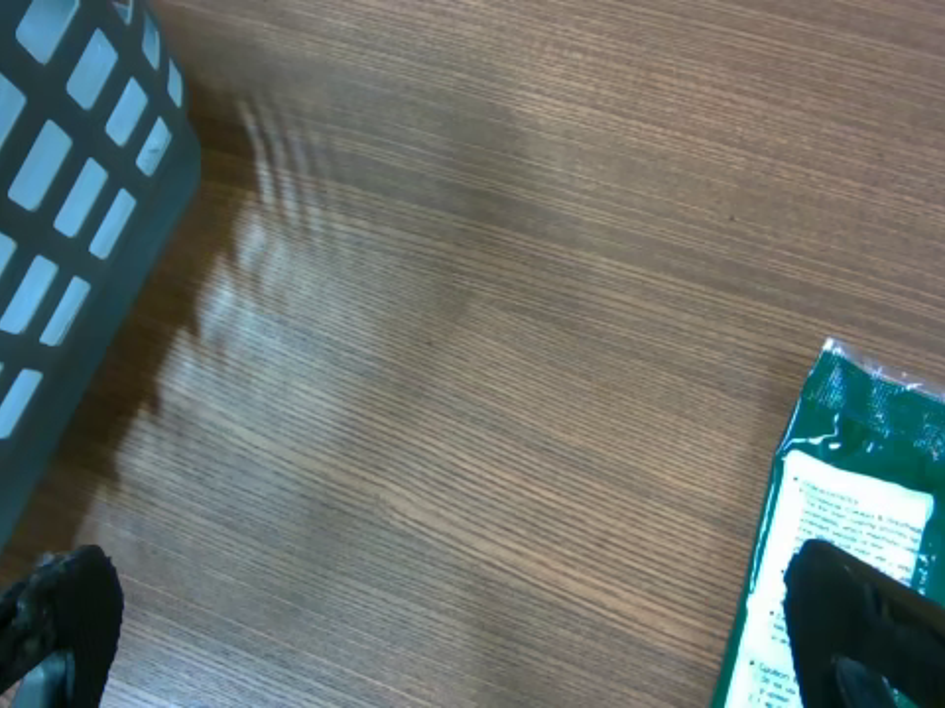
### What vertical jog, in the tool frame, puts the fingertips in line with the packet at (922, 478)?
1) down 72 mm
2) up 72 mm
1

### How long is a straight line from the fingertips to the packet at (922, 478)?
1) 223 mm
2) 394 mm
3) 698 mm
1

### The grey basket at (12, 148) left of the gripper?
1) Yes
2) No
1

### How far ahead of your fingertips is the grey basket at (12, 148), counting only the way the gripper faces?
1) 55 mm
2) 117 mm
2

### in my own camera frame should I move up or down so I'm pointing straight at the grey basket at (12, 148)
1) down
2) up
2

